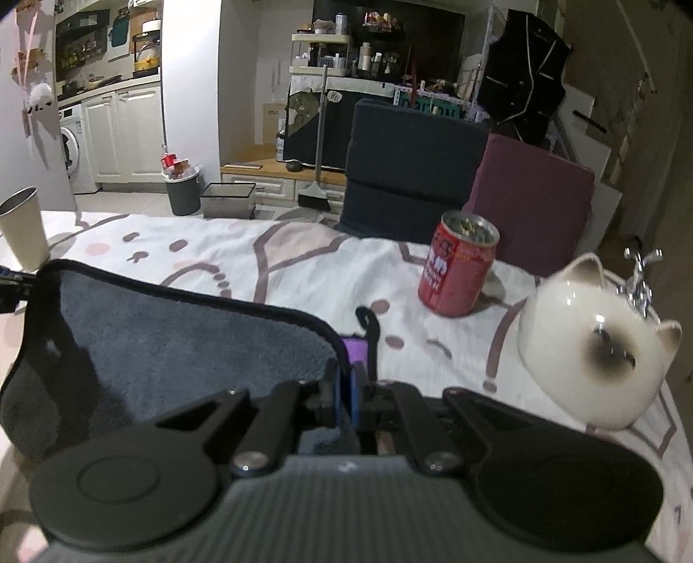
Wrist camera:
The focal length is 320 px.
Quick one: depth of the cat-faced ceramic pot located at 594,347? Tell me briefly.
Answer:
About 20.1 cm from the camera.
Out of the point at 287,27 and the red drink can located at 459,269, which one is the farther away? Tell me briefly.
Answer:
The point at 287,27.
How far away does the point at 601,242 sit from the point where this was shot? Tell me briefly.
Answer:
Close to 175.3 cm.
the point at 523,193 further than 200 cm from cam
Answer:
no
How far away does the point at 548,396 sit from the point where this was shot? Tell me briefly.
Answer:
24.6 cm from the camera.
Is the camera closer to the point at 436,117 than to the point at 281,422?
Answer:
no
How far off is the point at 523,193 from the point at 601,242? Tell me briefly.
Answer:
~100.9 cm
